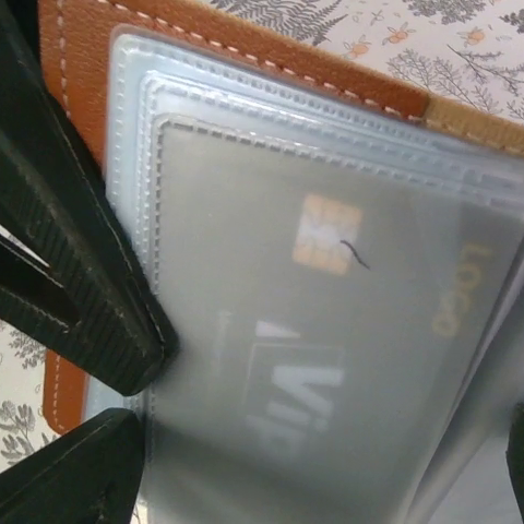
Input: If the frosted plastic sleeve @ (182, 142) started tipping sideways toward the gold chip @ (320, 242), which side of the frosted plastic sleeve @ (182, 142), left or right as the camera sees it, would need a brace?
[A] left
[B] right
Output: [B]
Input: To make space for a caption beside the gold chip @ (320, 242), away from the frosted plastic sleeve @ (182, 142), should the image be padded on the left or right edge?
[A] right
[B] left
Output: [A]
